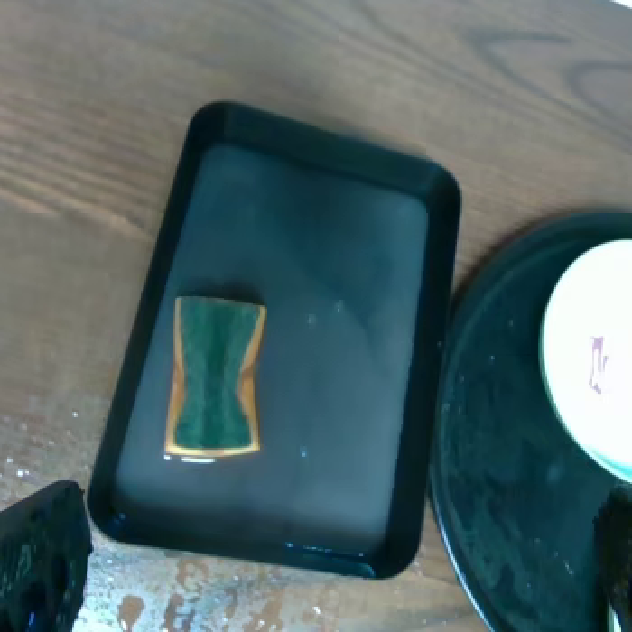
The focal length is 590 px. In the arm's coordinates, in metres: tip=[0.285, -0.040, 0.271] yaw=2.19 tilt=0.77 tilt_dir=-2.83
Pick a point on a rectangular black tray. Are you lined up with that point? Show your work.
Rectangular black tray: at (304, 253)
Spot straight below the gripper: (212, 481)
Error right in the image ≈ 0.053 m
Error up in the image ≈ 0.153 m
Image right, in the arm's axes = (cos(yaw), sin(yaw)) = (cos(2.19), sin(2.19)) = (-0.580, 0.814)
Image up, in the arm's axes = (-sin(yaw), cos(yaw)) = (-0.814, -0.580)
Move = error right × image right + error up × image up = 0.053 × (-0.580, 0.814) + 0.153 × (-0.814, -0.580) = (-0.155, -0.046) m
Target = tip + move = (0.285, -0.040) + (-0.155, -0.046) = (0.130, -0.086) m
Length of the move = √((-0.155)² + (-0.046)²) = 0.162 m
Lined up (within 0.02 m)? 0.162 ≥ 0.02, so no
